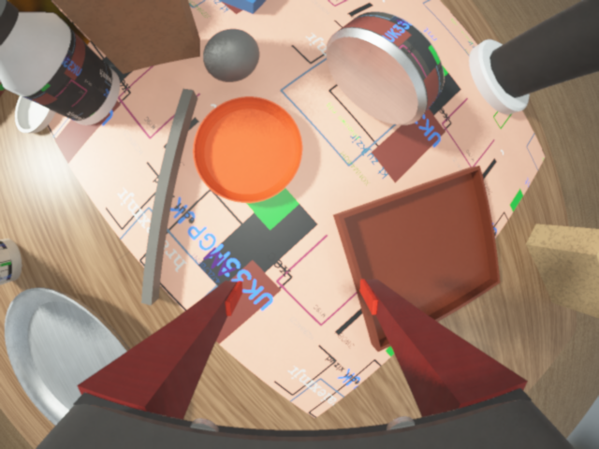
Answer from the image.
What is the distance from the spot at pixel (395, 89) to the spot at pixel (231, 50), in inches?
4.4 in
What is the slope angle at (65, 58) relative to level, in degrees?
89 deg
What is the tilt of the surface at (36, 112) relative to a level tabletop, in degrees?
0 deg
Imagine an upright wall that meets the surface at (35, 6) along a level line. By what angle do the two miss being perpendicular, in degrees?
90 deg
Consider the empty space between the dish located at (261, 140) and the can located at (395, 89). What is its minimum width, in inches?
1.9 in
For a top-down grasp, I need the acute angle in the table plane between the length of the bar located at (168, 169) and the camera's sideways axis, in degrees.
78 deg
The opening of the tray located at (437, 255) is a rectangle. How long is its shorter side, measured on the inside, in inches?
4.6 in
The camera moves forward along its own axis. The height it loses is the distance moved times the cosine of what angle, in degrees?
9 deg
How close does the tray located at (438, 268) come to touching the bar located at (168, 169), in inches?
4.9 in
